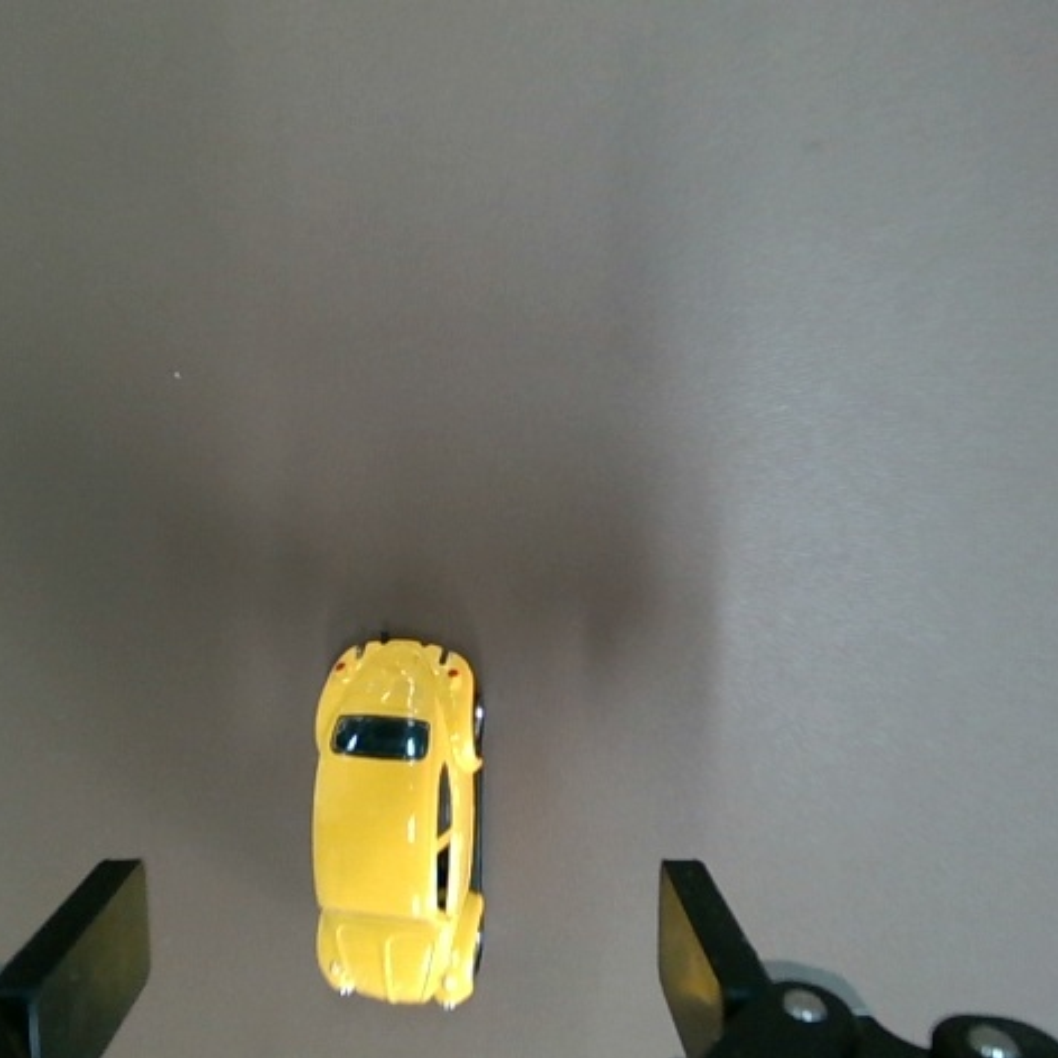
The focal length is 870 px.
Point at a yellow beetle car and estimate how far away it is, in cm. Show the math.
Pixel: (402, 821)
Endpoints: (397, 637), (397, 1003)
Apparent span = 1003 - 637 = 366 px
Real span ~ 9.1 cm
Distance from the camera = focal length * real span / apparent span = 870 * 9.1 / 366 = 21.6 cm
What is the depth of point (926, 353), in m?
0.210
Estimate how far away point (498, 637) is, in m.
0.243
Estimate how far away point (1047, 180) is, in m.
0.199
